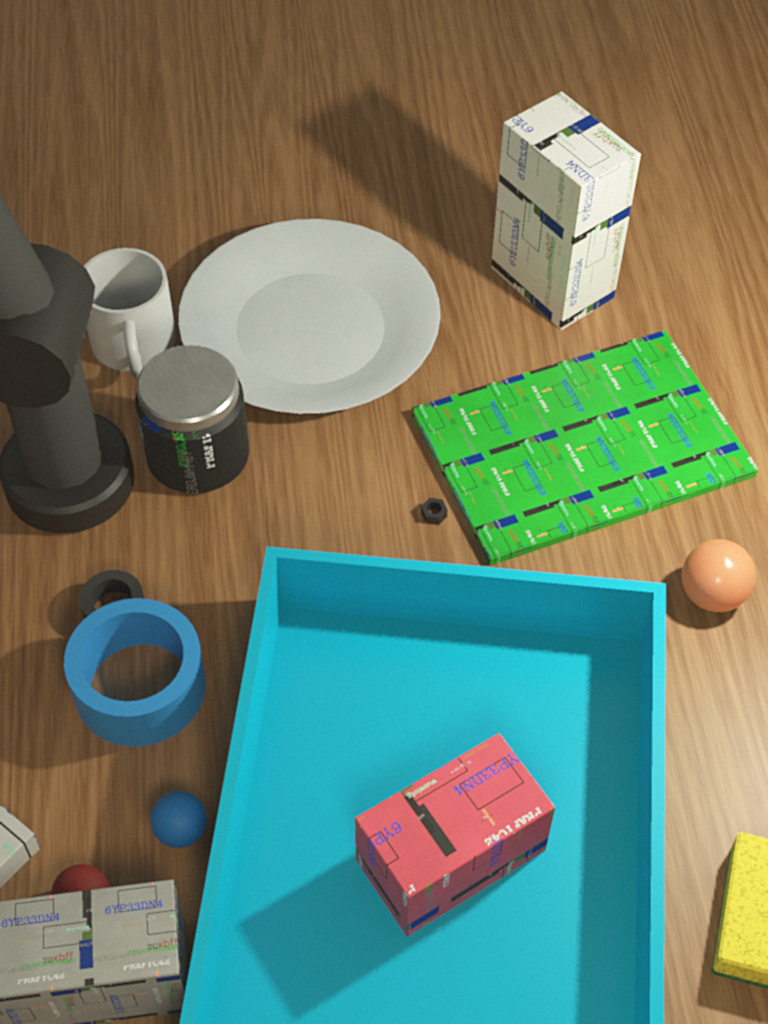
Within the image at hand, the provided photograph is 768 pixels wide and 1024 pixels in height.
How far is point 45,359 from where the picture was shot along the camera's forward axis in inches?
43.29

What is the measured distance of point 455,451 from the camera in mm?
1307

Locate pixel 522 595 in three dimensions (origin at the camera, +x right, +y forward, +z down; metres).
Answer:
(0.105, 1.175, 0.063)

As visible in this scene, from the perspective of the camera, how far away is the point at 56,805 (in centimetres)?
113.2

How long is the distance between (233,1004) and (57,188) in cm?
81.9

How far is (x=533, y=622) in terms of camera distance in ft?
3.951

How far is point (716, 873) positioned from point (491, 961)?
0.575 feet

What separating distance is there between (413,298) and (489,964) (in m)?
0.607

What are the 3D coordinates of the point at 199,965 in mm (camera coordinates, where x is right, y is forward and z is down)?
(-117, 988, 289)

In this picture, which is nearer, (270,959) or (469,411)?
(270,959)

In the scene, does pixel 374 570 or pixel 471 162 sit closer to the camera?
pixel 374 570

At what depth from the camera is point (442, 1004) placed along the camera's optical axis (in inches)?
41.20

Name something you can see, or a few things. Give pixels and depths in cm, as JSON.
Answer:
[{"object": "mug", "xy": [136, 326], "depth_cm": 132.6}]

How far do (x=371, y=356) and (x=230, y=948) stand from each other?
21.41 inches

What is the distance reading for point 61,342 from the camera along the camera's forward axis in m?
1.104

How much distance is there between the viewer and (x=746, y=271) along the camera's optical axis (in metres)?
1.444

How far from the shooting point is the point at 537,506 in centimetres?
127.5

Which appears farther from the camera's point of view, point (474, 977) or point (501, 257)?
point (501, 257)
